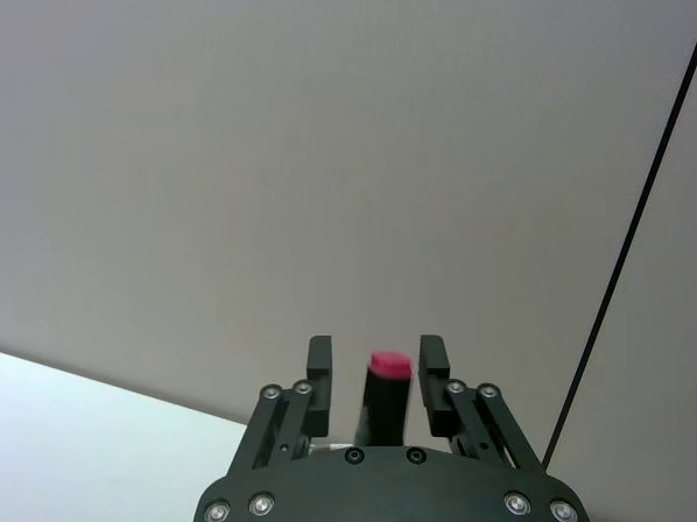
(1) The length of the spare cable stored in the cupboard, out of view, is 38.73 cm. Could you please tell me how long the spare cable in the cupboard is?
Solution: It is 38.73 cm.
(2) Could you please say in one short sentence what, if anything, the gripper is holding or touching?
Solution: The jaws are open and do not appear to be gripping anything.
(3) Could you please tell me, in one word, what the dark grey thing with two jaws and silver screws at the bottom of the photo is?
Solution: Gripper
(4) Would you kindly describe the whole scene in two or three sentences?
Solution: A dark grey two-jawed gripper reaches in from the bottom of the photo, with a black cylindrical object with a pinkish-red top between its jaws. Behind it is a plain grey surface, with a thin black line running diagonally down the right side. A pale, brighter area fills the lower left corner.
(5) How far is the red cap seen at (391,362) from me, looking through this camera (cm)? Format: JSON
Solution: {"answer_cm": 15.3}
